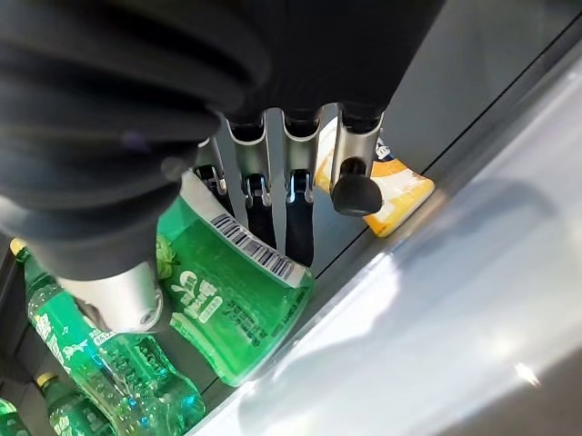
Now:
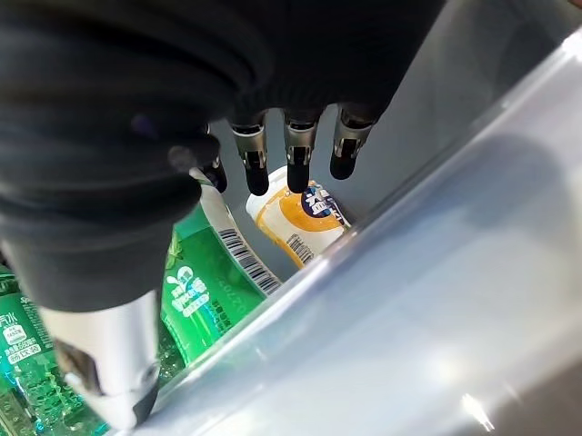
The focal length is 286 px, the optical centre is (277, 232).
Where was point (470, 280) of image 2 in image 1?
out of view
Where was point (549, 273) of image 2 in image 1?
out of view
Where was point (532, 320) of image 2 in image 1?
out of view
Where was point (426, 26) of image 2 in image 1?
on the gripper
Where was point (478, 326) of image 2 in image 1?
out of view
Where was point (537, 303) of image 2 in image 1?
out of view
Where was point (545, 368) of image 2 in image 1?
out of view
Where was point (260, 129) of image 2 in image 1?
on the gripper
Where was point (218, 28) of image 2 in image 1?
on the gripper
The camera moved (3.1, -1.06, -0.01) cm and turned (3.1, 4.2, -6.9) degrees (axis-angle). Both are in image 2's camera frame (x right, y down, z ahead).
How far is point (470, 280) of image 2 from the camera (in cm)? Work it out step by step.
In image 1: out of view, so can't triangulate
Depth by eye ≈ 9.0 cm
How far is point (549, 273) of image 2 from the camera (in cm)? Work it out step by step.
In image 1: out of view, so can't triangulate
Depth by eye ≈ 9.2 cm
